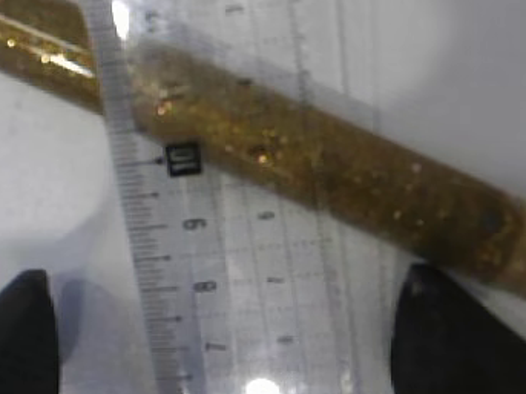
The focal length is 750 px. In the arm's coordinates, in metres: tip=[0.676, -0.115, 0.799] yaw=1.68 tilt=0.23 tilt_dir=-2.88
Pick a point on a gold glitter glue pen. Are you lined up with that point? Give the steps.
Gold glitter glue pen: at (256, 149)
Going straight down, the gripper lands at: (221, 288)
Offset right in the picture ~ 0.006 m
Offset up in the picture ~ 0.026 m
Picture right, in the arm's axes = (cos(yaw), sin(yaw)) = (cos(1.68), sin(1.68)) = (-0.109, 0.994)
Picture up, in the arm's axes = (-sin(yaw), cos(yaw)) = (-0.994, -0.109)
Move = offset right * picture right + offset up * picture up = 0.006 * (-0.109, 0.994) + 0.026 * (-0.994, -0.109) = (-0.026, 0.003) m
Target = tip + move = (0.676, -0.115) + (-0.026, 0.003) = (0.650, -0.112) m
Distance to move = sqrt((-0.026)**2 + 0.003**2) = 0.026 m
Lined up (within 0.02 m)? 0.026 >= 0.02, so no
